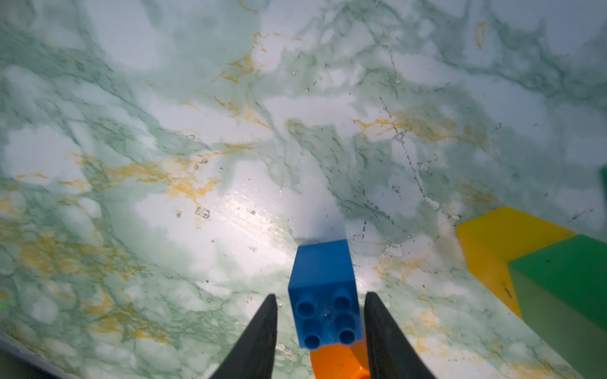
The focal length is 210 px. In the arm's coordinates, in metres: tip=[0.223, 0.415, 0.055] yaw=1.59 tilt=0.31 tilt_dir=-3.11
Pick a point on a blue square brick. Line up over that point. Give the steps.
Blue square brick: pixel (323, 295)
Going straight down, the gripper lands at: (316, 305)
Gap right in the image: about 0.003 m
Gap up in the image: about 0.004 m
Image right, in the arm's axes = (cos(yaw), sin(yaw)) = (cos(1.59), sin(1.59)) = (-0.019, 1.000)
Image up, in the arm's axes = (-sin(yaw), cos(yaw)) = (-1.000, -0.019)
Move = gap right * image right + gap up * image up = 0.003 * (-0.019, 1.000) + 0.004 * (-1.000, -0.019) = (-0.004, 0.003) m
New position = tip + move = (0.223, 0.415) + (-0.004, 0.003) = (0.219, 0.418) m
Distance to move = sqrt((-0.004)^2 + 0.003^2) = 0.005 m
Lined up to begin with (within 0.02 m)? 0.005 < 0.02, so yes
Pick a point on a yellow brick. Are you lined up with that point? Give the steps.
Yellow brick: pixel (504, 234)
Going straight down, the gripper lands at: (316, 305)
Gap right in the image: about 0.097 m
Gap up in the image: about 0.025 m
Image right, in the arm's axes = (cos(yaw), sin(yaw)) = (cos(1.59), sin(1.59)) = (-0.019, 1.000)
Image up, in the arm's axes = (-sin(yaw), cos(yaw)) = (-1.000, -0.019)
Move = gap right * image right + gap up * image up = 0.097 * (-0.019, 1.000) + 0.025 * (-1.000, -0.019) = (-0.027, 0.097) m
New position = tip + move = (0.223, 0.415) + (-0.027, 0.097) = (0.196, 0.512) m
Distance to move = sqrt((-0.027)^2 + 0.097^2) = 0.101 m
Lined up (within 0.02 m)? 0.101 >= 0.02, so no
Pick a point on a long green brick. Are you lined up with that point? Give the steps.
Long green brick: pixel (559, 277)
Going straight down, the gripper lands at: (316, 305)
Gap right in the image: about 0.093 m
Gap up in the image: about 0.020 m
Image right, in the arm's axes = (cos(yaw), sin(yaw)) = (cos(1.59), sin(1.59)) = (-0.019, 1.000)
Image up, in the arm's axes = (-sin(yaw), cos(yaw)) = (-1.000, -0.019)
Move = gap right * image right + gap up * image up = 0.093 * (-0.019, 1.000) + 0.020 * (-1.000, -0.019) = (-0.022, 0.093) m
New position = tip + move = (0.223, 0.415) + (-0.022, 0.093) = (0.201, 0.508) m
Distance to move = sqrt((-0.022)^2 + 0.093^2) = 0.096 m
Lined up (within 0.02 m)? 0.096 >= 0.02, so no
